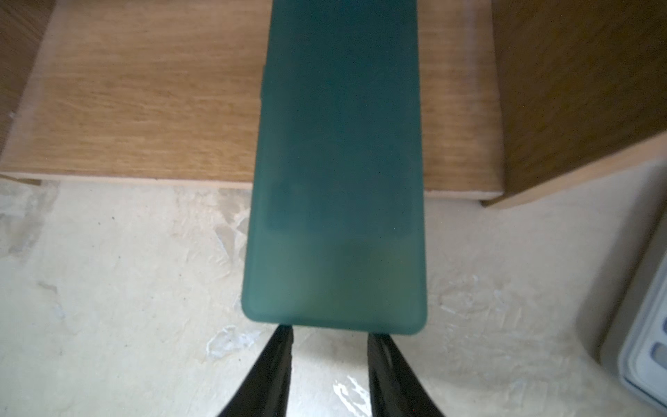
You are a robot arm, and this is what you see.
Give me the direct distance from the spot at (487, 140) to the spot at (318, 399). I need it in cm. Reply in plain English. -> 15.0 centimetres
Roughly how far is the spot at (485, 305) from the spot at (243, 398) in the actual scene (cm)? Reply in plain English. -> About 11.9 centimetres apart.
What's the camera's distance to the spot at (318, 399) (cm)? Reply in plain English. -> Around 12.2 centimetres.
